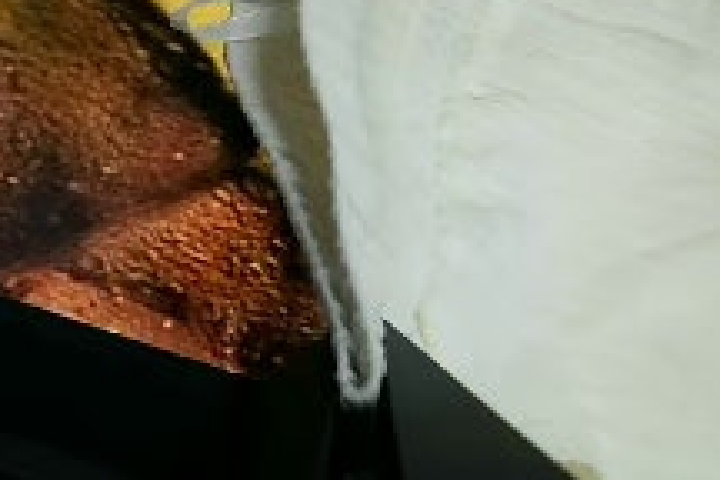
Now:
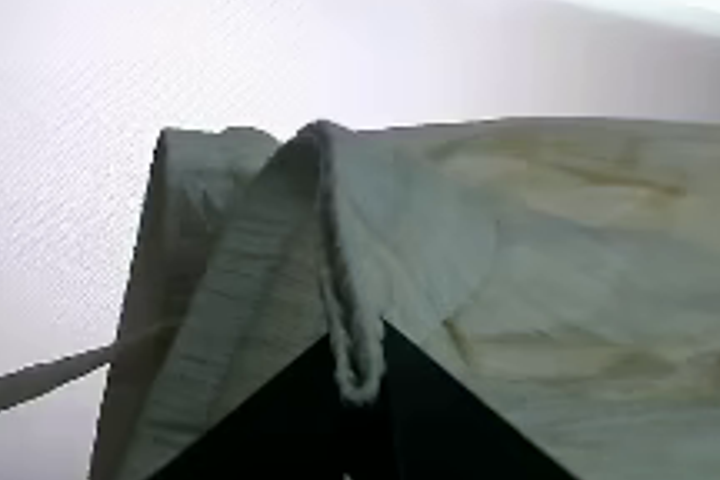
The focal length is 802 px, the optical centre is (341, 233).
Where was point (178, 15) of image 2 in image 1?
out of view
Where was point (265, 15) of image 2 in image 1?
out of view
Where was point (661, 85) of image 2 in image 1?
out of view
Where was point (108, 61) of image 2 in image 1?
out of view
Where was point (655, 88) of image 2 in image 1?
out of view
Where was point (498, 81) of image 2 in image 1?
out of view
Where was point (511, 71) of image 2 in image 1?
out of view
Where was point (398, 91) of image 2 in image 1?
out of view
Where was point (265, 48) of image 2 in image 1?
out of view
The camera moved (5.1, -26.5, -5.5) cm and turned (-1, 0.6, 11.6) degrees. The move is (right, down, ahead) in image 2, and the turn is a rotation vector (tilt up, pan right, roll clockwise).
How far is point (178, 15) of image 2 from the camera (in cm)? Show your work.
In image 1: out of view, so can't triangulate
Depth ≈ 26.9 cm
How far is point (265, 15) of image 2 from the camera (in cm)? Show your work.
In image 1: out of view, so can't triangulate
Depth ≈ 27.1 cm
